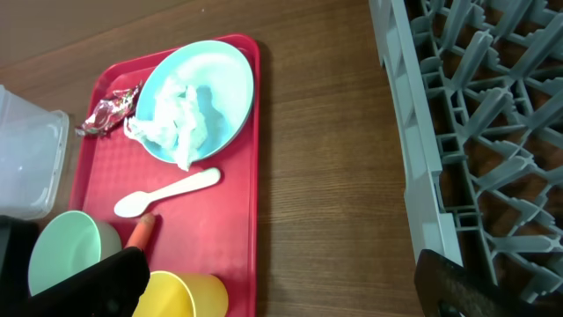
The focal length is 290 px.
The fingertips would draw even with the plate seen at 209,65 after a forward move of 36 centimeters.
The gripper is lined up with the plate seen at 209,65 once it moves 10 centimeters to the left and 2 centimeters up.
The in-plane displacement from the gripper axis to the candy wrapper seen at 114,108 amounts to 26 centimeters to the left and 4 centimeters down.
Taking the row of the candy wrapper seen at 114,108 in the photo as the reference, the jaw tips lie below it.
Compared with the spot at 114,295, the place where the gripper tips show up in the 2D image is higher.
